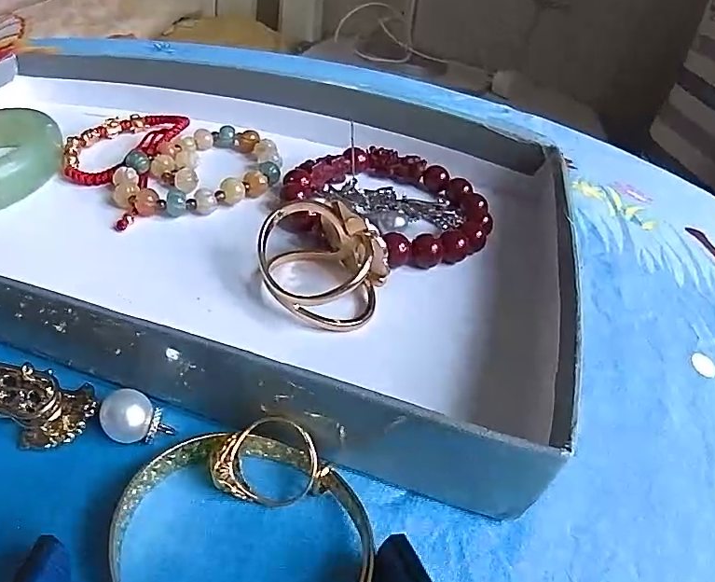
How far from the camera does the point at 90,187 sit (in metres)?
0.216

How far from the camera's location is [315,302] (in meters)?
0.164

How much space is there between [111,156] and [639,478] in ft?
0.788

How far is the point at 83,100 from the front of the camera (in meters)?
0.279

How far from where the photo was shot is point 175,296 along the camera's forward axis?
175 millimetres

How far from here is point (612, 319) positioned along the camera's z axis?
21.2cm

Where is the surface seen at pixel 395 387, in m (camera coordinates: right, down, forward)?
(0.011, 0.027, 0.161)

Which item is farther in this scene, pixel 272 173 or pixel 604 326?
pixel 272 173

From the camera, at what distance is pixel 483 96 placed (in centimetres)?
84.8

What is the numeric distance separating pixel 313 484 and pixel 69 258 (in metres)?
0.117

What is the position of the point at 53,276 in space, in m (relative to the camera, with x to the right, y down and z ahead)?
(-0.100, -0.008, 0.173)

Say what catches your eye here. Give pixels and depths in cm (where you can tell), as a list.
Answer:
- gold ring [268,472]
- blue sheet [640,537]: 14.0 cm
- gold bangle [244,565]
- tray [184,369]: 13.0 cm
- gold brooch [6,393]: 13.1 cm

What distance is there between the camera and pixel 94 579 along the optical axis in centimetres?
10.4

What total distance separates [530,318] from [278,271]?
85 millimetres

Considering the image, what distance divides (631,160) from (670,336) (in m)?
0.189

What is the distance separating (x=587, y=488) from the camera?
0.149 meters

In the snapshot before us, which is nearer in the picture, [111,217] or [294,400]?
[294,400]

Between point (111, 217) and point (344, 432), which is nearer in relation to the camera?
point (344, 432)
